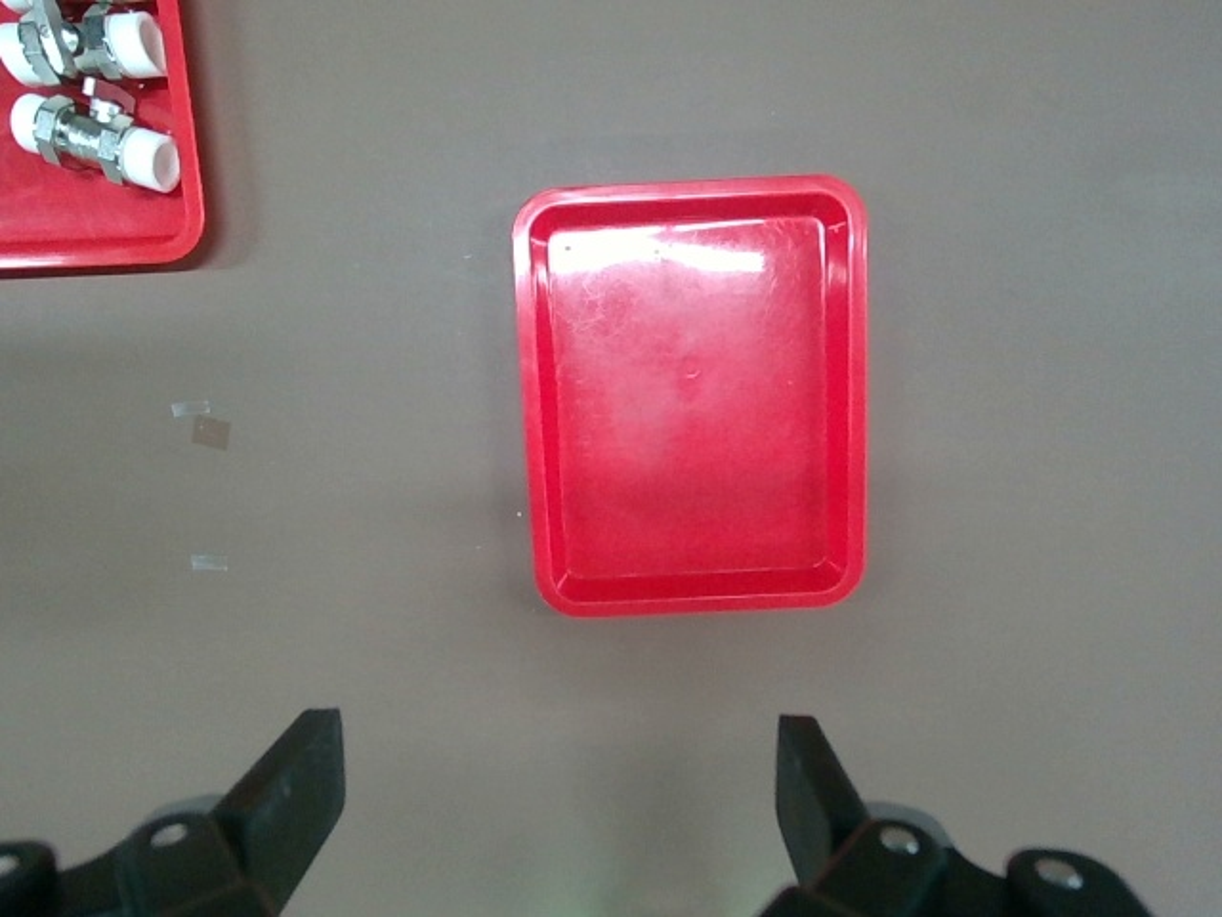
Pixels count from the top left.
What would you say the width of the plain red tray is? 10.5 inches
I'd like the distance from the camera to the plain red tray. 23.6 inches
